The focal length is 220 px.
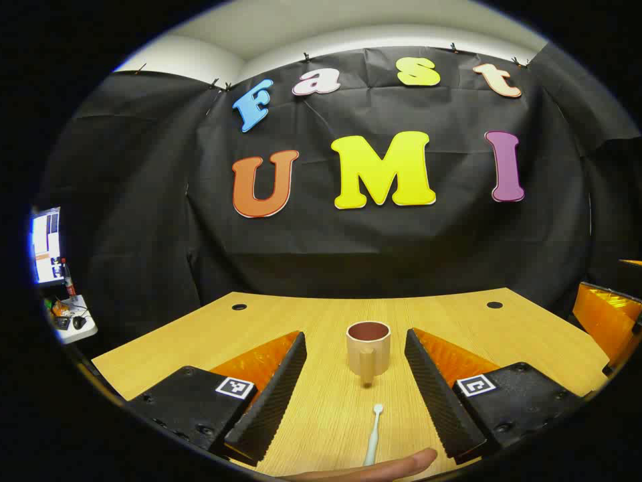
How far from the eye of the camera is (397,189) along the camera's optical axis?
615mm

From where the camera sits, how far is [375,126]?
623mm

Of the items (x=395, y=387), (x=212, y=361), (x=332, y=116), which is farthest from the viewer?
(x=332, y=116)

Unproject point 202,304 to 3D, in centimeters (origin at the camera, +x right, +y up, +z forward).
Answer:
(-54.5, -30.9, 81.8)

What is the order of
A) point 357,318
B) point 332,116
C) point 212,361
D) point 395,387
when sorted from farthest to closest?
point 332,116
point 357,318
point 212,361
point 395,387

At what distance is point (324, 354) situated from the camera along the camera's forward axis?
1.192 ft

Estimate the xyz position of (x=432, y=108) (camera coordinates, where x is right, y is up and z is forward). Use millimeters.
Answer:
(374, 557, 559)

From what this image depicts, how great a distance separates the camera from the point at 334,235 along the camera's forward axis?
67.0 cm

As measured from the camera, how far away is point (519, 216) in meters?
0.485

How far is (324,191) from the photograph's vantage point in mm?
692

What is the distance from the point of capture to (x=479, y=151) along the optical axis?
1.652 ft

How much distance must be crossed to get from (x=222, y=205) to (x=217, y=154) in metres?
0.263

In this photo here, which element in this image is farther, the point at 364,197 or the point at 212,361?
the point at 364,197

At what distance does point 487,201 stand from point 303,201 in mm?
609

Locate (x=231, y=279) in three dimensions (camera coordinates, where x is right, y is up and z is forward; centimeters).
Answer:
(-36.5, -17.0, 79.9)

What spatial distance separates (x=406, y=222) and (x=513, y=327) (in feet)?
1.509

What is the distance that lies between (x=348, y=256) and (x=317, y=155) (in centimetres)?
41.0

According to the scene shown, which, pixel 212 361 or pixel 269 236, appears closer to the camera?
pixel 212 361

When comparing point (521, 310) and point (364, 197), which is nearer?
point (521, 310)

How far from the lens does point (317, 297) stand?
70.9cm

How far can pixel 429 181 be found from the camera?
585mm

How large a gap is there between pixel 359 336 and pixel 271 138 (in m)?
0.806

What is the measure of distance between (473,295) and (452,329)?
0.232m
